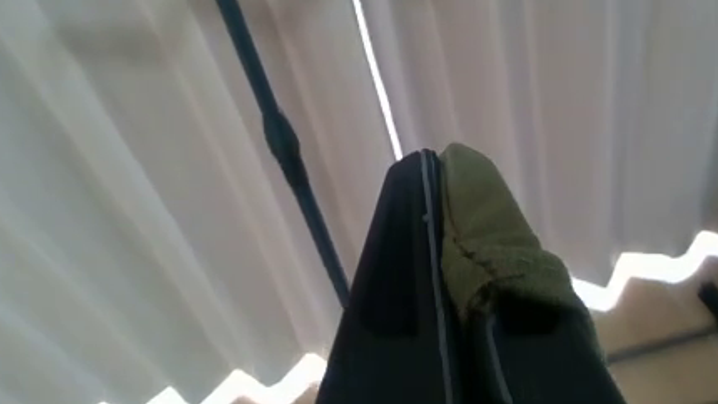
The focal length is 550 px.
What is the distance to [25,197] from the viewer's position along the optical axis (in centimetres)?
90.4

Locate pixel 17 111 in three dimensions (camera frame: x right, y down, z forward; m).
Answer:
(-0.487, -0.131, 0.818)

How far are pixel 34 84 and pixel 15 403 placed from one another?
2.613 feet

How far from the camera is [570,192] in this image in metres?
1.062

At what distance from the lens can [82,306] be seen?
107.5 cm

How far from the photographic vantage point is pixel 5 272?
999 millimetres

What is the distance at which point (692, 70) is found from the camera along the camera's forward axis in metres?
0.917

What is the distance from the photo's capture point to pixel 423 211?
10.2 cm

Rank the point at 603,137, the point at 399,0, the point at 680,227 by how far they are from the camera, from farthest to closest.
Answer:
1. the point at 680,227
2. the point at 603,137
3. the point at 399,0

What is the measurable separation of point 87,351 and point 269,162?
0.601 m

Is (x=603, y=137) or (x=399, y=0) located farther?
(x=603, y=137)

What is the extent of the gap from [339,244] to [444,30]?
467mm

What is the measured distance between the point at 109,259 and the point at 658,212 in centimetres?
110.2

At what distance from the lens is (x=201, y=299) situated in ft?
3.654

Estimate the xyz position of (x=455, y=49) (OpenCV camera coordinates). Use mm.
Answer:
(153, -244, 855)

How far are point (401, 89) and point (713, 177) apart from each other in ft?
2.393

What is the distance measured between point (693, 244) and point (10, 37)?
4.482 ft

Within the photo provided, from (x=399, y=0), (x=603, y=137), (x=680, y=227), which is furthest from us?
(x=680, y=227)

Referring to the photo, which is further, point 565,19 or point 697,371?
point 697,371

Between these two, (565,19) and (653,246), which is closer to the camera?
(565,19)

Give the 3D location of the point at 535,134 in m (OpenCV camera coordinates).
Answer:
(0.318, -0.123, 0.965)

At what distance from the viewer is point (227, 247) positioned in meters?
1.038

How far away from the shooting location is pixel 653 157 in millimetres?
1035
